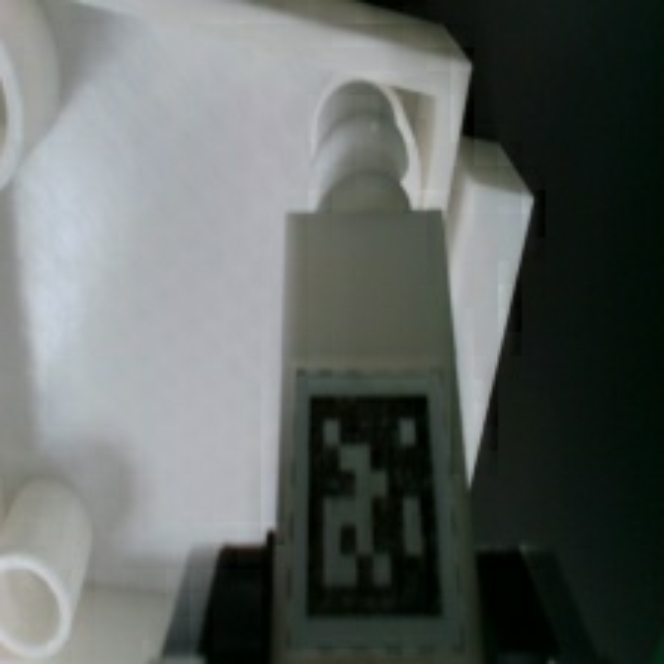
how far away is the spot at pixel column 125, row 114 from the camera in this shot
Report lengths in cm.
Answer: 15.5 cm
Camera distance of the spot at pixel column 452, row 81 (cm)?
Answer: 13.2 cm
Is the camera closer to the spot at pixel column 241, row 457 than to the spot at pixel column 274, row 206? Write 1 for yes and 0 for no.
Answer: 0
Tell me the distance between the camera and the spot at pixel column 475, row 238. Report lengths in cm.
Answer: 14.8 cm
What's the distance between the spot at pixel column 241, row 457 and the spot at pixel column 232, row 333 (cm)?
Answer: 3.4 cm
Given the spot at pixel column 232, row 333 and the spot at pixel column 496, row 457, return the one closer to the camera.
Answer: The spot at pixel column 232, row 333
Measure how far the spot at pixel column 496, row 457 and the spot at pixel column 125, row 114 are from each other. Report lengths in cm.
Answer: 16.7 cm
